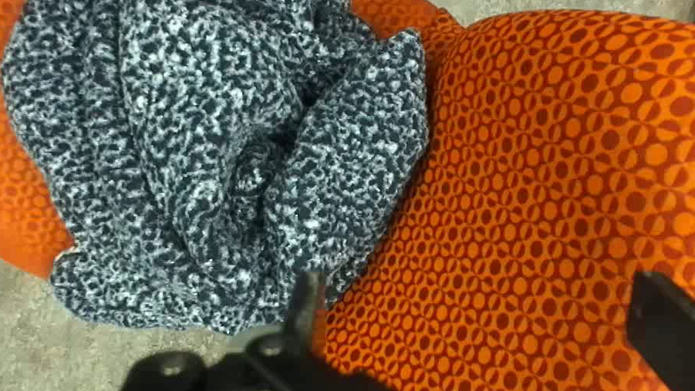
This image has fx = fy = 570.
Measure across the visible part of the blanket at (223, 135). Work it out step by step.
Actual span ~ 37.1 cm
Edges: (23, 146), (427, 124)
Span in pixels = sqrt((427 - 23)**2 + (146 - 124)**2) = 405 px
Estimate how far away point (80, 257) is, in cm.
59.5
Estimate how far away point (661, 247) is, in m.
0.341
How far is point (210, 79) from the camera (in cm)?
44.6
